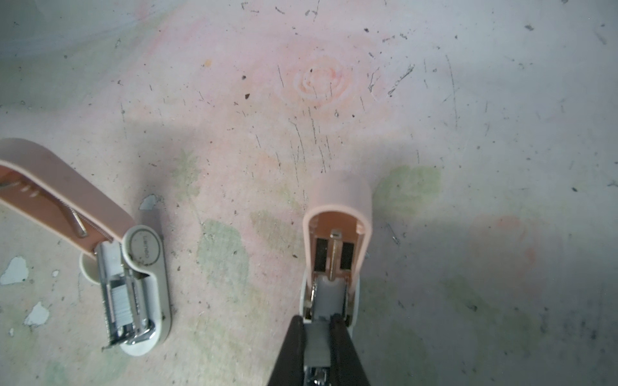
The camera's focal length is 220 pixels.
Straight-line distance, the spot at pixel (230, 125) to the spot at pixel (251, 66)? (Unit: centimetres) No need to be exact. Answer: 5
Check: the spot at pixel (230, 125) nearer than 7 cm to camera? Reply YES or NO. Answer: NO
Looking at this photo, what's the depth of the spot at pixel (251, 66)? (Unit: centimetres) No need to be exact. Answer: 16
How far off is the spot at pixel (249, 275) from whoever took this picture? (Unit: centimetres) No need to be exact. Answer: 13
Has the spot at pixel (415, 261) got more than 9 cm of space between it and the camera? Reply YES or NO. Answer: YES
